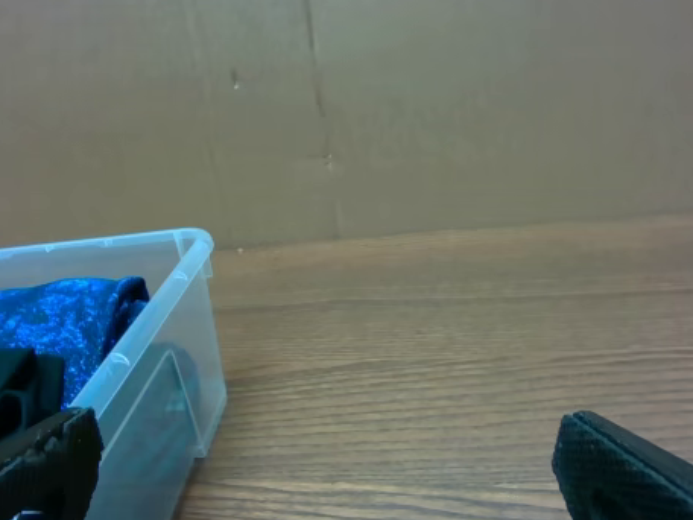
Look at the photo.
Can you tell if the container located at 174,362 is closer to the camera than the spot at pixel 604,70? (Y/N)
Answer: Y.
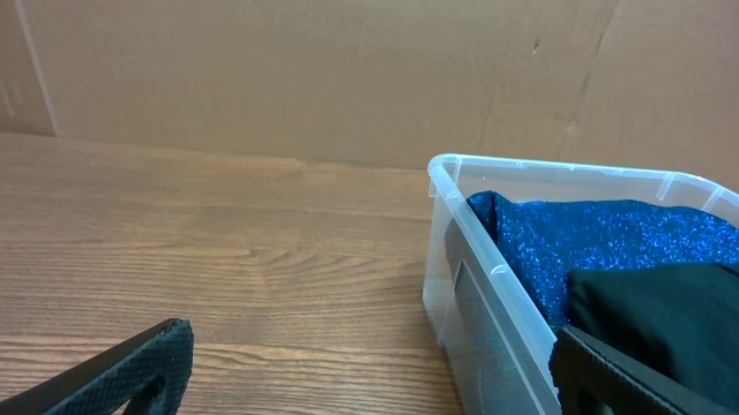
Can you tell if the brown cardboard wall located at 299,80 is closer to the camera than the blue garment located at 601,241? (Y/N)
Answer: N.
